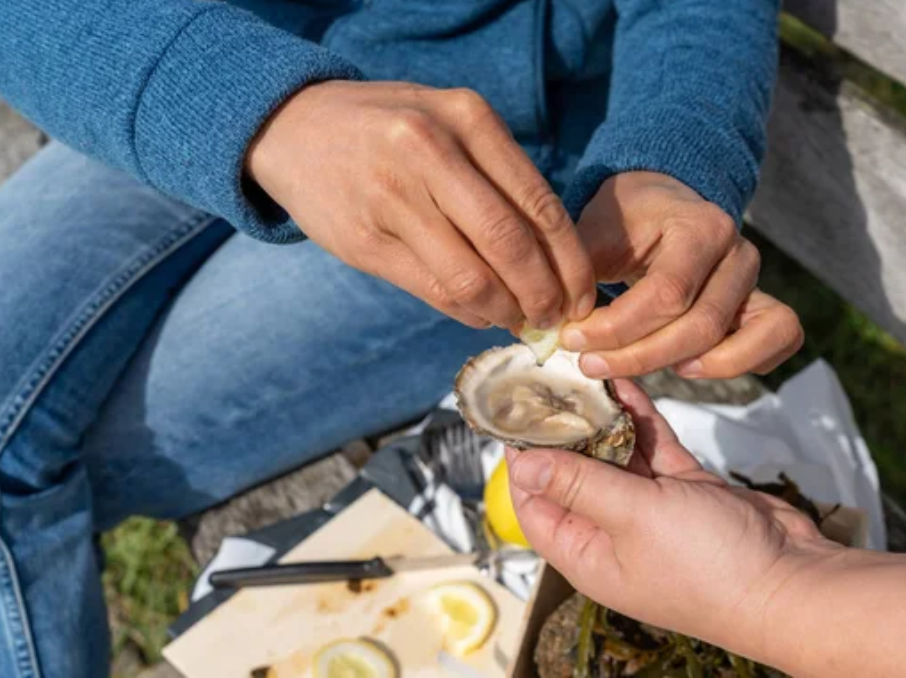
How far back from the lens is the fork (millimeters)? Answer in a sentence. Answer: I'd say 904 mm.
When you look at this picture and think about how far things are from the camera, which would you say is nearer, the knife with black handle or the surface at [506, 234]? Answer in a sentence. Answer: It looks like the surface at [506, 234] is nearer.
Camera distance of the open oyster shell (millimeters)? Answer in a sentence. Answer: It's roughly 777 mm from the lens.
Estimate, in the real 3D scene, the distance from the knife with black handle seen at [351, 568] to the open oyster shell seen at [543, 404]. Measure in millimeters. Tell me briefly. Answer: 145 mm
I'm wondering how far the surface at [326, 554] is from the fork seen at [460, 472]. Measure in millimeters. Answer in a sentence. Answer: They're about 106 mm apart.
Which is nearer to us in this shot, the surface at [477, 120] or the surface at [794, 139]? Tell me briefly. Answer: Going with the surface at [477, 120].
